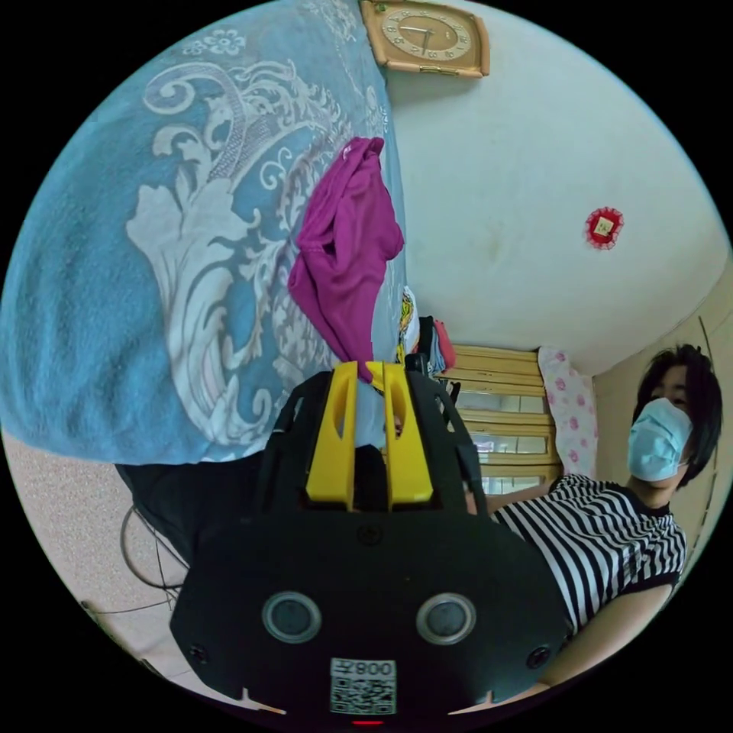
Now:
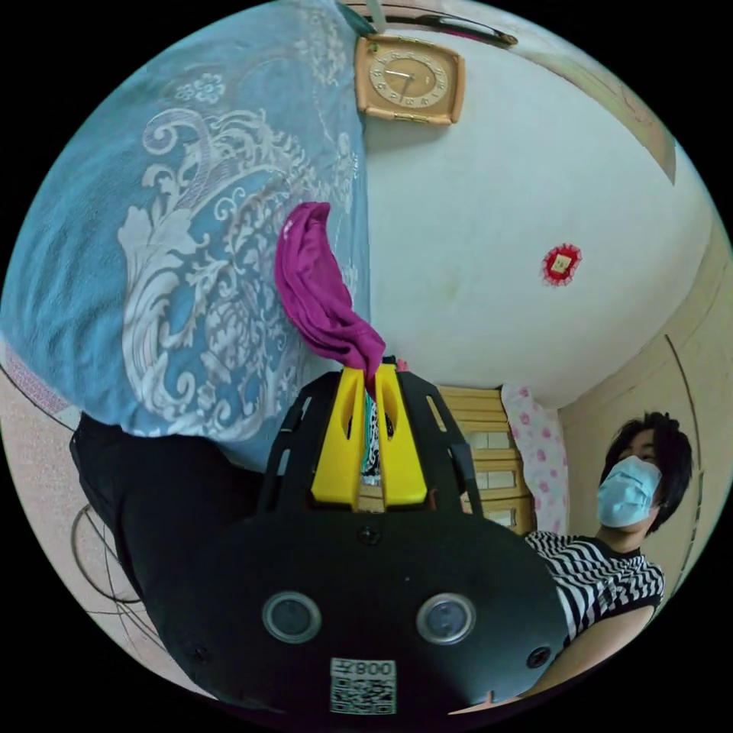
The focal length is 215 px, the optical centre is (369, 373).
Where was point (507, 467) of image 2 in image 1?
[540, 433]
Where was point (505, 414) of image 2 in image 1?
[541, 379]
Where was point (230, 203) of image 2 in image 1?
[278, 167]
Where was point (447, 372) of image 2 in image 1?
[486, 332]
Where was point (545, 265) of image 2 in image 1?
[588, 227]
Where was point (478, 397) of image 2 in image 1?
[515, 359]
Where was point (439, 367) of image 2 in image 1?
[476, 327]
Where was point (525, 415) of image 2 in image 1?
[561, 381]
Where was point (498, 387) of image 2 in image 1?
[536, 349]
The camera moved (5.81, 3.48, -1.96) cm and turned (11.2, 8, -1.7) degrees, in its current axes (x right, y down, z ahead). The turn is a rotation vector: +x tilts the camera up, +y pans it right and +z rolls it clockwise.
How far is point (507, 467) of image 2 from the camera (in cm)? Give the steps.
Match in image 1: (540, 433)
Lens distortion: too large to triangulate
Depth ≈ 181.6 cm
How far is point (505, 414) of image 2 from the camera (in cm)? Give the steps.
Match in image 1: (541, 379)
Lens distortion: too large to triangulate
Depth ≈ 205.5 cm
